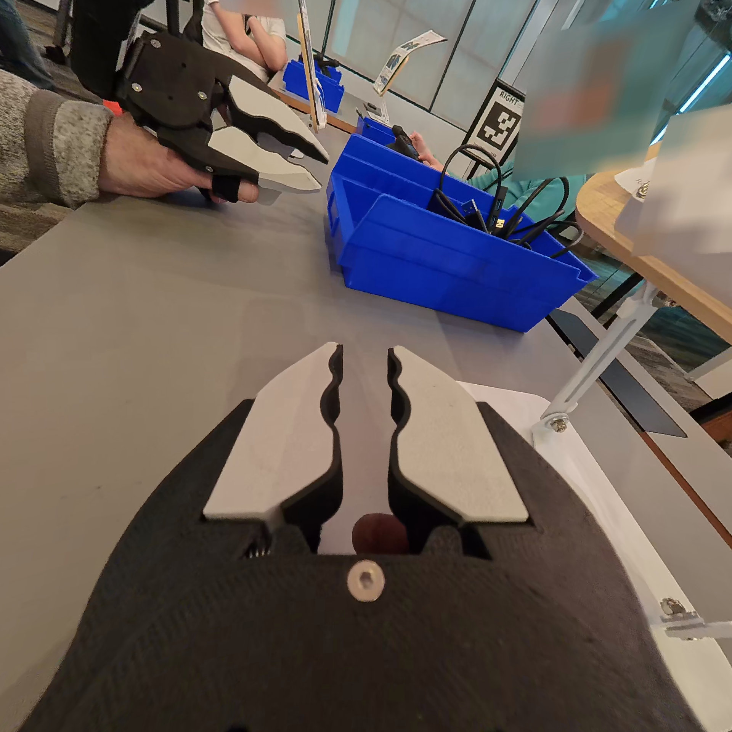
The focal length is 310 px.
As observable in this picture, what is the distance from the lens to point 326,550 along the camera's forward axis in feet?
0.506

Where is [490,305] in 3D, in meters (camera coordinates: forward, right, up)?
(0.373, 0.151, 0.073)

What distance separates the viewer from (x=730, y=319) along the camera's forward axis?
4.85 inches

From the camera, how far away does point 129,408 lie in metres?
0.165

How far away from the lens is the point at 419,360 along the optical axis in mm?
115

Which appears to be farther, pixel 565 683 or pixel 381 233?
pixel 381 233

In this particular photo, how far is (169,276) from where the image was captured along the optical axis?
243mm

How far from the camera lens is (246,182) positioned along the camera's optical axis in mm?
269

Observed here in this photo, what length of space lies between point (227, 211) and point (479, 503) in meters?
0.390

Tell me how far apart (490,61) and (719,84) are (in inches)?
123.55

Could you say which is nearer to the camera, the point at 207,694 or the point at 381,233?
the point at 207,694

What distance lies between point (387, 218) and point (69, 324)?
0.783ft

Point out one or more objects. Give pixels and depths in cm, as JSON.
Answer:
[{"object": "marker sign", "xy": [499, 122], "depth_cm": 152.9}]

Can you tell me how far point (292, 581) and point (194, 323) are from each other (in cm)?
21.4

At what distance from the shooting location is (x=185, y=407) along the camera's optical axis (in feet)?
0.581

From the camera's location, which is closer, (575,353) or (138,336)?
(138,336)

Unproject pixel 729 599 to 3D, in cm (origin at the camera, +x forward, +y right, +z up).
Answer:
(23.3, 27.5, -17.7)

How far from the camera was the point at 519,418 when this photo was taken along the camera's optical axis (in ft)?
0.923
